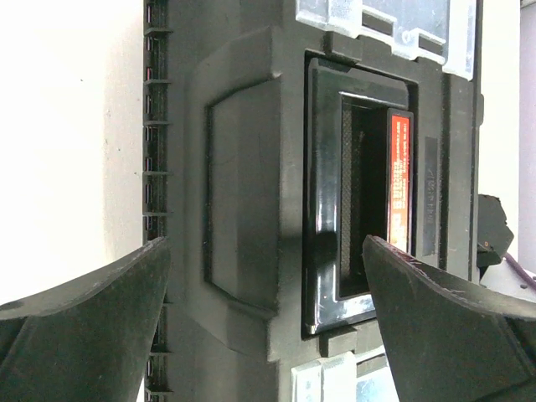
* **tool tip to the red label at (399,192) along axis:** 3.4 cm
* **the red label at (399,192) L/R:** right
